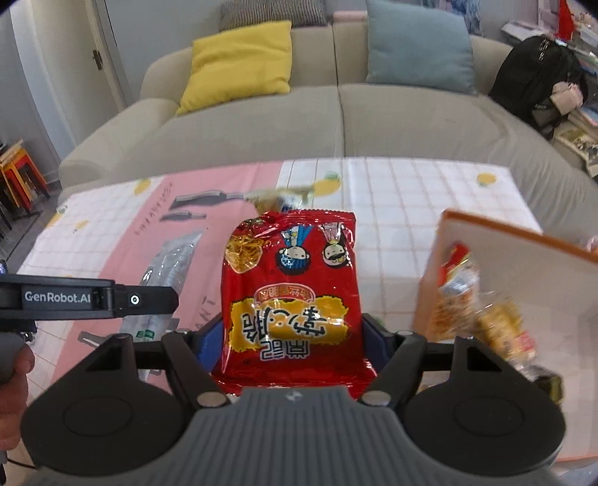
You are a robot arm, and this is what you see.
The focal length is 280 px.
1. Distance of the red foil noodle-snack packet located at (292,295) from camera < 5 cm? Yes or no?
No
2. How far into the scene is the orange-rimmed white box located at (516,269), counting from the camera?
Roughly 23.7 cm
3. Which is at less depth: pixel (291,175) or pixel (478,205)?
Pixel (478,205)
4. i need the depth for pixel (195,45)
Roughly 92.8 cm
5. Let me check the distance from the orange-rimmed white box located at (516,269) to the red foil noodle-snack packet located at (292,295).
Roughly 27.2 cm
